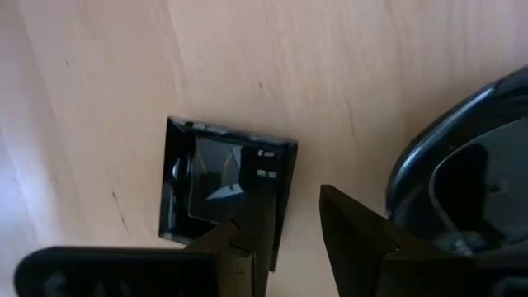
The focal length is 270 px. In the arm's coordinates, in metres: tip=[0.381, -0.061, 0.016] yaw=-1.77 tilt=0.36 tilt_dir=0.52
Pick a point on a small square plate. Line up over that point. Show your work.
Small square plate: at (224, 186)
Where the gripper would land: (297, 187)
Gap right in the image ≈ -0.036 m
Gap up in the image ≈ 0.000 m
Image right, in the arm's axes = (cos(yaw), sin(yaw)) = (cos(-1.77), sin(-1.77)) = (-0.198, -0.980)
Image up, in the arm's axes = (-sin(yaw), cos(yaw)) = (0.980, -0.198)
Move = gap right * image right + gap up * image up = -0.036 * (-0.198, -0.980) + 0.000 * (0.980, -0.198) = (0.007, 0.035) m
New position = tip + move = (0.381, -0.061) + (0.007, 0.035) = (0.388, -0.026) m
Length of the move = sqrt(0.007^2 + 0.035^2) = 0.036 m
Lined up before the move (within 0.02 m)? 0.036 >= 0.02, so no
